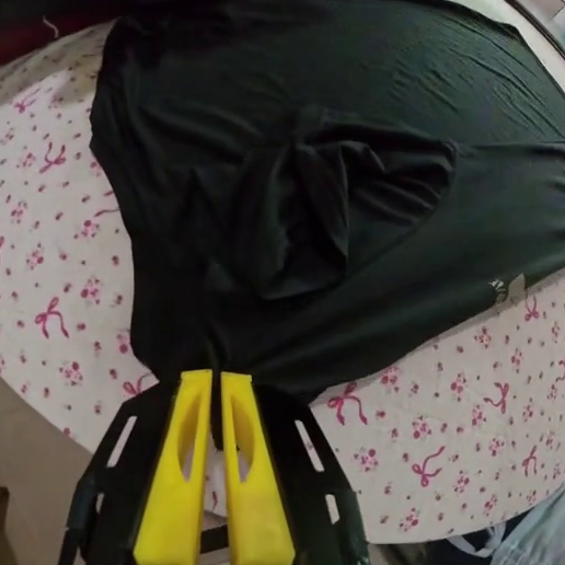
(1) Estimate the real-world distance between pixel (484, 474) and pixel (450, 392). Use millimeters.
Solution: 86 mm
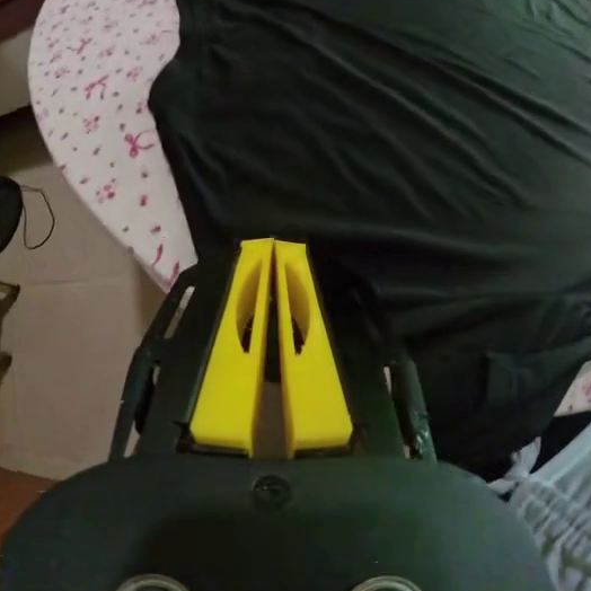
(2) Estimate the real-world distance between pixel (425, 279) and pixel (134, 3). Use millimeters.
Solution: 388 mm
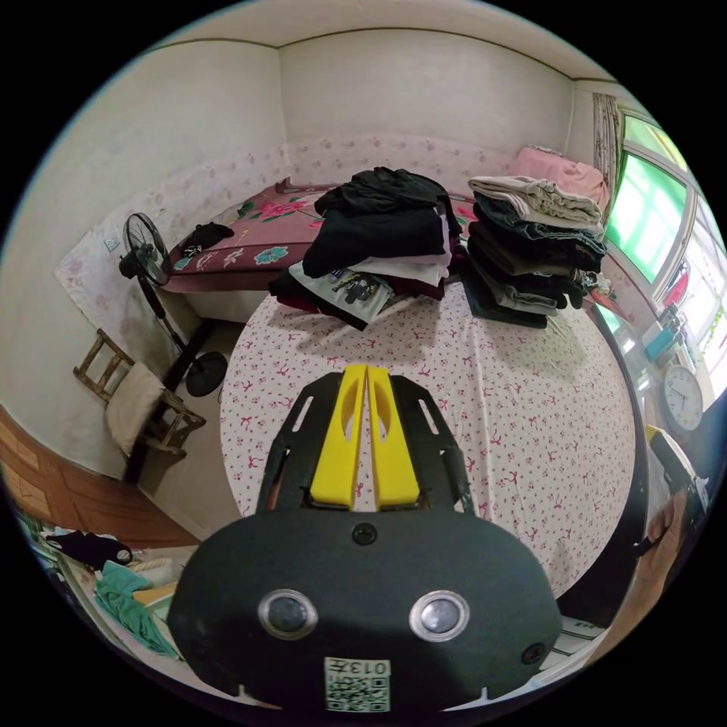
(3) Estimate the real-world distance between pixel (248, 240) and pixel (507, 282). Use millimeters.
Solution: 1334 mm
